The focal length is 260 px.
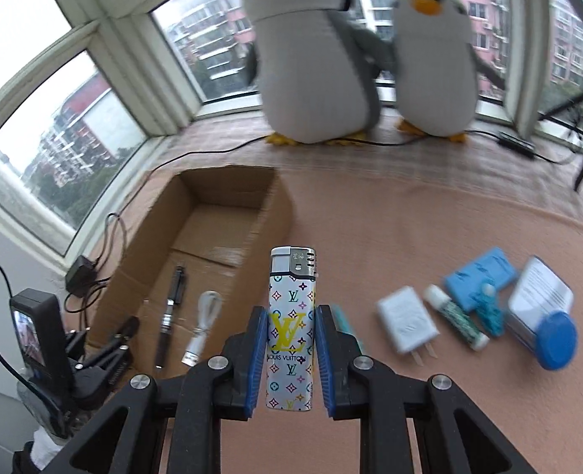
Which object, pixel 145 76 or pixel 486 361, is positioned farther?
pixel 145 76

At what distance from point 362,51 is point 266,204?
0.761ft

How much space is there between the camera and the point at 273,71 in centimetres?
28.6

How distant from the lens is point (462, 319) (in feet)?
0.558

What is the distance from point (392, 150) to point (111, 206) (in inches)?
21.56

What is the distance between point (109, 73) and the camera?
1.246 ft

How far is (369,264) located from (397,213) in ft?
0.223

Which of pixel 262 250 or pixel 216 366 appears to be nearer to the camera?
pixel 216 366

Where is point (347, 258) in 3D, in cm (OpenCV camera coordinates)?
(5.5, 2.1, 24.9)

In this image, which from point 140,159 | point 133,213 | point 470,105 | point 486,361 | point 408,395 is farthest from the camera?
point 140,159

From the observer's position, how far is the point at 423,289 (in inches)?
8.22

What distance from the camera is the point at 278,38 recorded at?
24.3cm

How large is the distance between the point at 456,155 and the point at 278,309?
0.316 meters

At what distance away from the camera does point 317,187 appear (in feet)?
1.027

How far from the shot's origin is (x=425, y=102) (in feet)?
0.857

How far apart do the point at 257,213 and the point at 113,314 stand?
22.2cm

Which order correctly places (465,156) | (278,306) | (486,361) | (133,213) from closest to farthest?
1. (278,306)
2. (486,361)
3. (465,156)
4. (133,213)

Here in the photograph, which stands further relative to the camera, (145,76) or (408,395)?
(145,76)

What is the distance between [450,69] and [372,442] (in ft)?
1.101

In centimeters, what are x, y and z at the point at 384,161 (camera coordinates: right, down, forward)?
(12.0, -9.8, 30.9)

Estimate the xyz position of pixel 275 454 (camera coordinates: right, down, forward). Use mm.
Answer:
(-13, 186, 163)

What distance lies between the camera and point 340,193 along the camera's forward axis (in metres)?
0.297

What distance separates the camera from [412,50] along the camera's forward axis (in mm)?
218
